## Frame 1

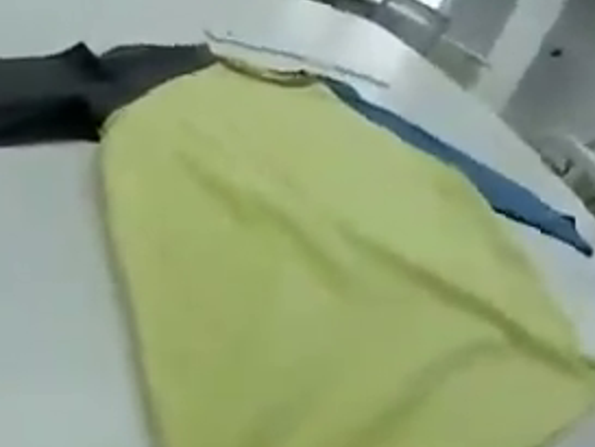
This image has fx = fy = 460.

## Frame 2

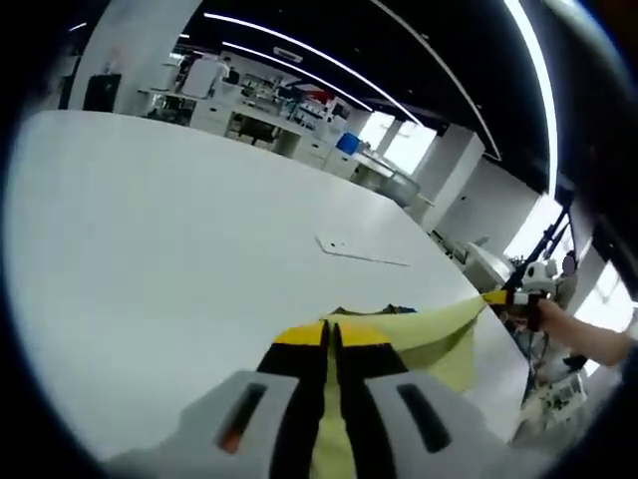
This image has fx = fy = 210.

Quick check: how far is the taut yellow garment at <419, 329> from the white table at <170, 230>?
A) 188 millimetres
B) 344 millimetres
B
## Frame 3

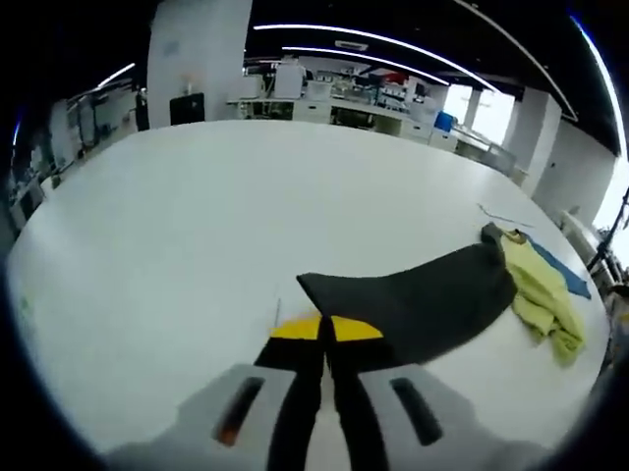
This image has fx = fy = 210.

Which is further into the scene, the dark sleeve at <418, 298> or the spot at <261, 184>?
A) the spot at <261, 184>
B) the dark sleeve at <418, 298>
A
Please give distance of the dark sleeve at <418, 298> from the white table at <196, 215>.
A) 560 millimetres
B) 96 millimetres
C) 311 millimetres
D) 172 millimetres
C
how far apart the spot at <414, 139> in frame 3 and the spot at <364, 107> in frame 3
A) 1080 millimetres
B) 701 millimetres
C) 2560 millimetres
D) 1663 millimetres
B
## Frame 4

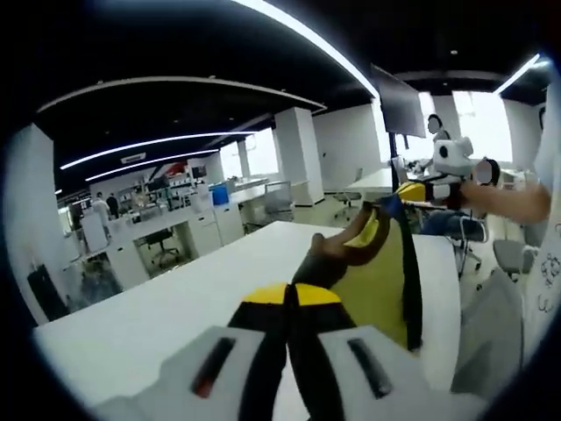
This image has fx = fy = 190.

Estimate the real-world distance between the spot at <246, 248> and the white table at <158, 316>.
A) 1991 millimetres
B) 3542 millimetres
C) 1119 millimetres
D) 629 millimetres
D
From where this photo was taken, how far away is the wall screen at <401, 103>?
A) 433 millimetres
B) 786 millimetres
B
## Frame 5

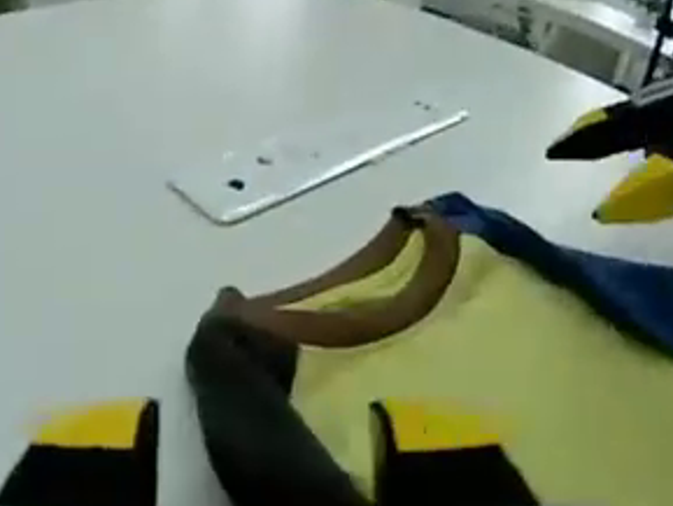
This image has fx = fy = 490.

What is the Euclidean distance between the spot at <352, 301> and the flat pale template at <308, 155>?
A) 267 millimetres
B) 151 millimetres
B
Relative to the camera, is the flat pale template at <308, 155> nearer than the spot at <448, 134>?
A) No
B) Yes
B
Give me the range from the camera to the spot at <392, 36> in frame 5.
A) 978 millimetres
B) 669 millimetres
B
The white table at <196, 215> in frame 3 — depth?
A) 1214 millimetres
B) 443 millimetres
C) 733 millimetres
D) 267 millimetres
D
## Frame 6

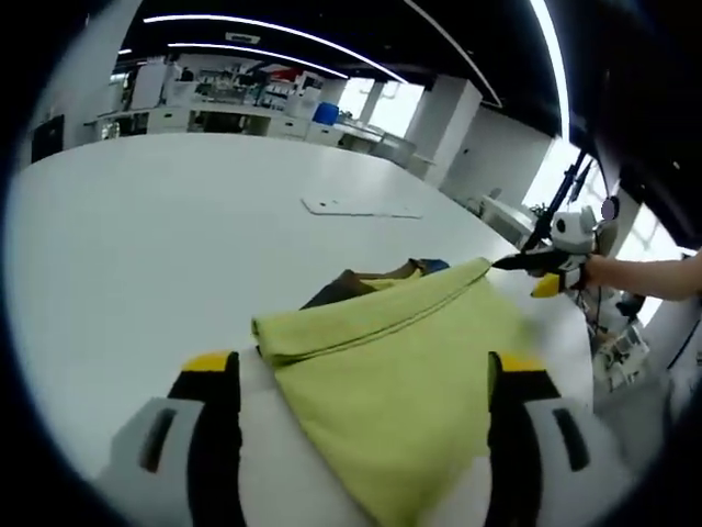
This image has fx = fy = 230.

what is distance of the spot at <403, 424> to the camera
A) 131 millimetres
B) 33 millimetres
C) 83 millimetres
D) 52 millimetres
A
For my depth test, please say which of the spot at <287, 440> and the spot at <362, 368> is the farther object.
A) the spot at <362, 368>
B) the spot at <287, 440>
A
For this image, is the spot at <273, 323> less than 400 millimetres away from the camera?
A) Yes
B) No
A
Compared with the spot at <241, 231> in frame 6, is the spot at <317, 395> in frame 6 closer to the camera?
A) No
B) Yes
B
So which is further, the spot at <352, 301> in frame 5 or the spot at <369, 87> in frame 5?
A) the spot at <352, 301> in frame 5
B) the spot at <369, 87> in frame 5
B
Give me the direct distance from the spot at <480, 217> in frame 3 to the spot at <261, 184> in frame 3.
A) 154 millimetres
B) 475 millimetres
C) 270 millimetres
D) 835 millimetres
B
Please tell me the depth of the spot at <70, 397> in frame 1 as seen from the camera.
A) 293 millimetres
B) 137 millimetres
B
